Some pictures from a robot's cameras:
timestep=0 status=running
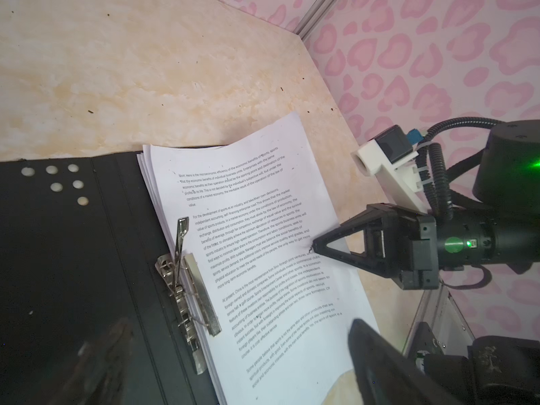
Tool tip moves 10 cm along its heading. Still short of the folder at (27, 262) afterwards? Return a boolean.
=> False
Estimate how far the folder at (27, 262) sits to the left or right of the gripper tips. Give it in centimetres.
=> 14.7 cm left
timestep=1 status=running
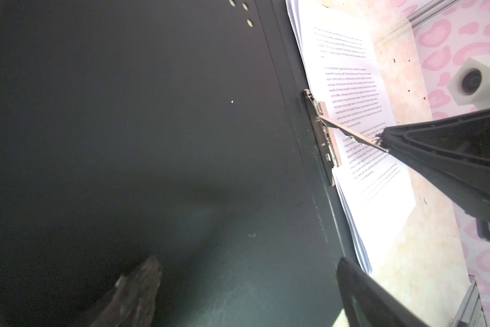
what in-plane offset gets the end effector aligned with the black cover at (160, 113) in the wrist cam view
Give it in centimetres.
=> 5.0 cm left, 6.3 cm up
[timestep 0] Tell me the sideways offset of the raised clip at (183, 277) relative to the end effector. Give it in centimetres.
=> 4.7 cm left
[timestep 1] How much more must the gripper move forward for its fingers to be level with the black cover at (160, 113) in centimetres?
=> 5.0 cm
